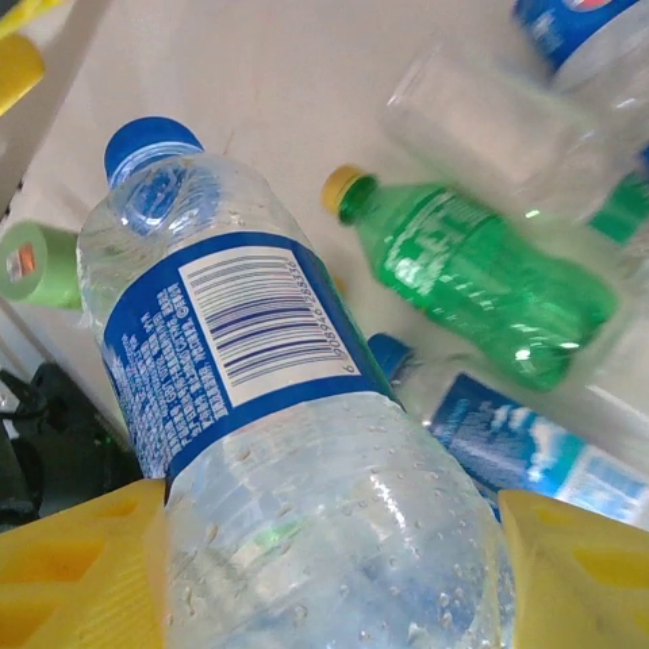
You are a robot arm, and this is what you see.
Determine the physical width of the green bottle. 2.2 inches
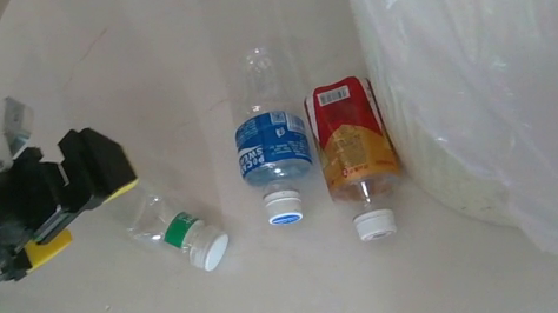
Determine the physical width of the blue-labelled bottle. 2.4 inches
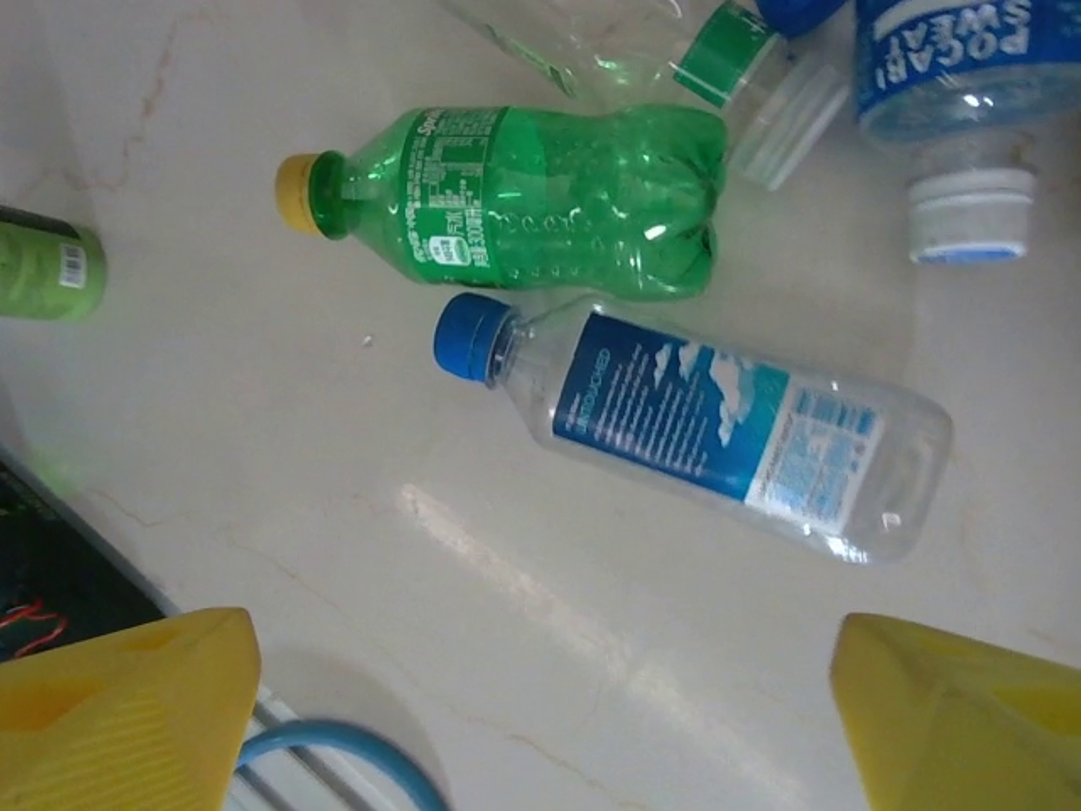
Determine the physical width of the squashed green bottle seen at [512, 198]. 2.2 inches
